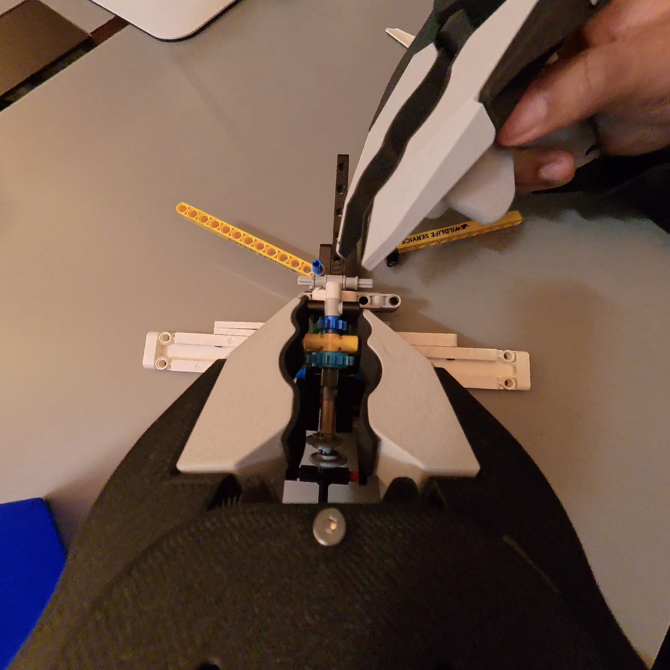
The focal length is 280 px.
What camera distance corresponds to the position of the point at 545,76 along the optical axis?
0.10 m

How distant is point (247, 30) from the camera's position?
26.8cm

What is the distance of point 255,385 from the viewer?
8.5 centimetres

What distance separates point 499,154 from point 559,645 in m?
0.15

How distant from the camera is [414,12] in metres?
0.27

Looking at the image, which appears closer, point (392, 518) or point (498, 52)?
point (392, 518)

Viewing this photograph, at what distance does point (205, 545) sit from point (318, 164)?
0.805ft

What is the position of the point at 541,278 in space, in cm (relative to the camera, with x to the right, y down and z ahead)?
(14.2, -3.9, 19.3)

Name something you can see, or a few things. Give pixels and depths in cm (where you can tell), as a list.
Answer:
- black holed beam (342, 181): 18.2 cm
- grey cross connector (333, 282)
- building-brick assembly (329, 342): 12.4 cm
- blue pin (317, 267): 14.6 cm
- grey table (109, 181): 22.3 cm
- long yellow holed beam (243, 237): 16.7 cm

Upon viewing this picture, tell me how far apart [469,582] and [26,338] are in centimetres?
27.1

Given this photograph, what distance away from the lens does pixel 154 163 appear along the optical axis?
0.744 feet

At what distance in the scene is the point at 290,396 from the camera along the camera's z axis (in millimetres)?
82

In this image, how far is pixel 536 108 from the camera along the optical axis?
10.5cm

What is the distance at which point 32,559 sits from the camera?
13.7 cm

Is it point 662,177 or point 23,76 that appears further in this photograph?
point 23,76

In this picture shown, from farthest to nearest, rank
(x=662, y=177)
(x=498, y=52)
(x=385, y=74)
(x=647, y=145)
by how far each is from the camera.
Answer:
(x=385, y=74) > (x=662, y=177) > (x=647, y=145) > (x=498, y=52)

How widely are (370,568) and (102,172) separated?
12.28 inches

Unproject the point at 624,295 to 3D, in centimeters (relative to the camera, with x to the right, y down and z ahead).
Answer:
(19.4, -2.7, 18.8)
